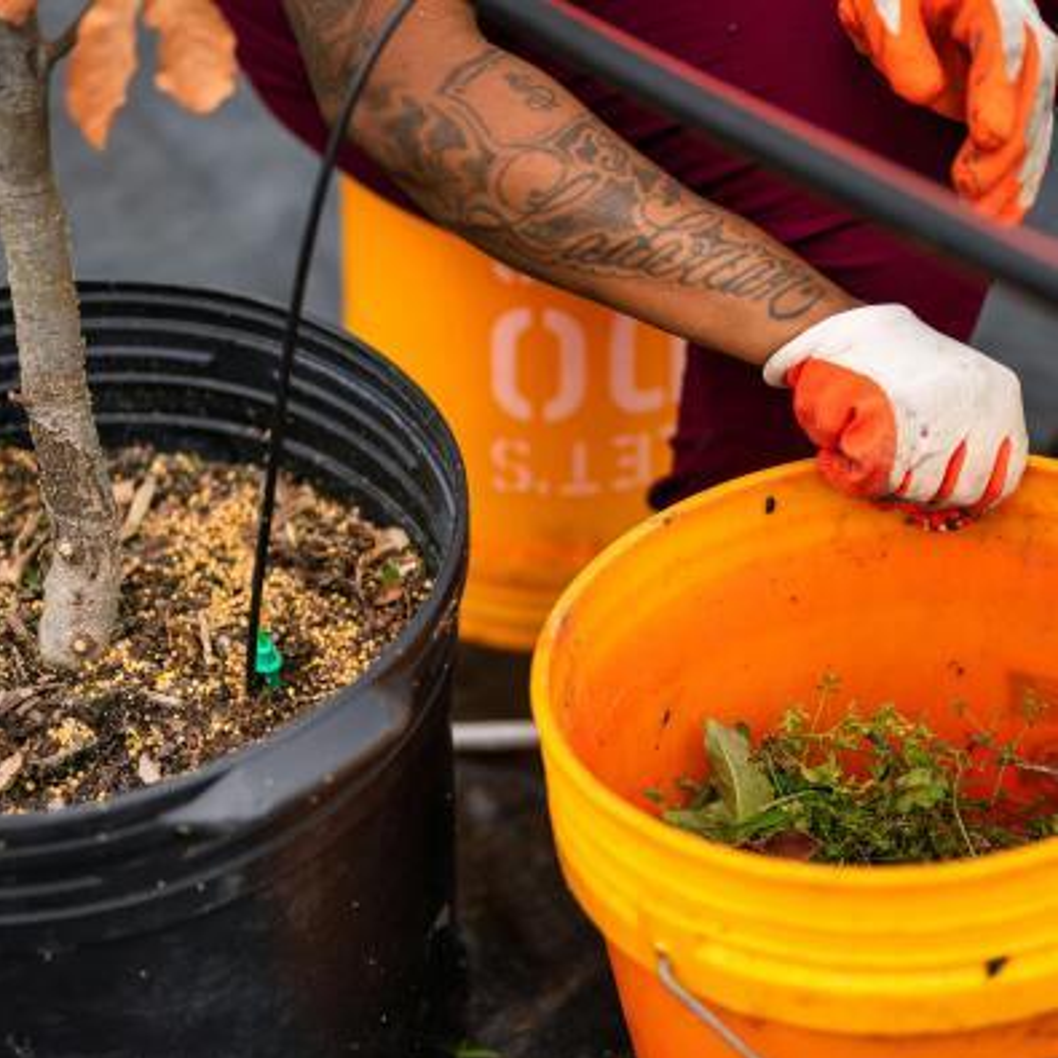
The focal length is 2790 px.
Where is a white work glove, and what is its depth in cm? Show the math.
Pixel: (903, 411)
Opposite edges: (783, 346), (1021, 470)
Span in pixels = sqrt((1021 - 783)^2 + (470 - 346)^2) = 268 px
Physical span ≈ 12.0 cm
Depth = focal length * physical span / span in pixels = 2790 * 12.0 / 268 = 124.9 cm
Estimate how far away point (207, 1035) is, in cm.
123.3
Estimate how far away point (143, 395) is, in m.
1.47
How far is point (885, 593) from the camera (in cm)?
132.3
